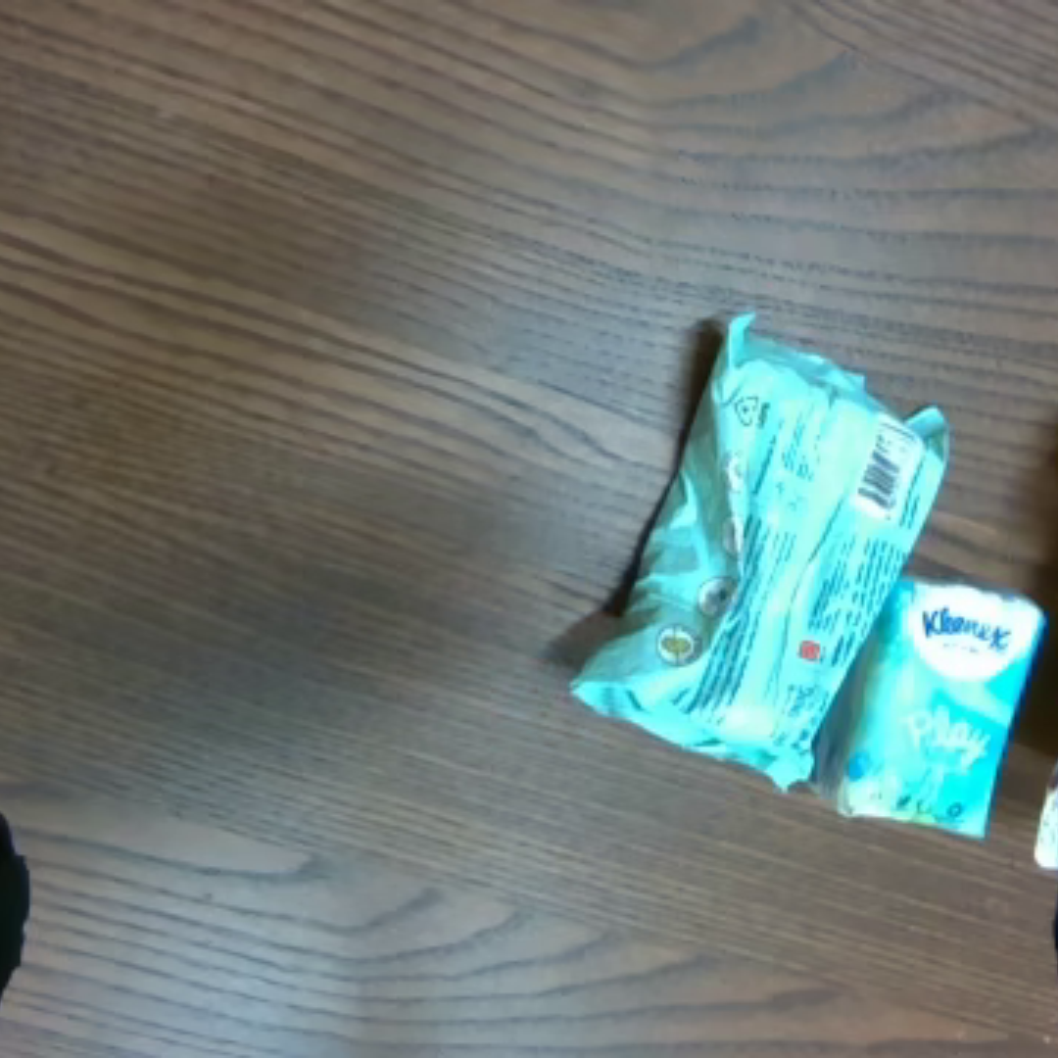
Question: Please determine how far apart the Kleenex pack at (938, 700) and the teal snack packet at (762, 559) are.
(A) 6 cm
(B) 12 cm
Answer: (A) 6 cm

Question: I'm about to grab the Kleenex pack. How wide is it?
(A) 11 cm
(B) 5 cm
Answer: (B) 5 cm

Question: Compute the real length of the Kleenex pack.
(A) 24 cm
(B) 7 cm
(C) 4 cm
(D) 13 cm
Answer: (B) 7 cm

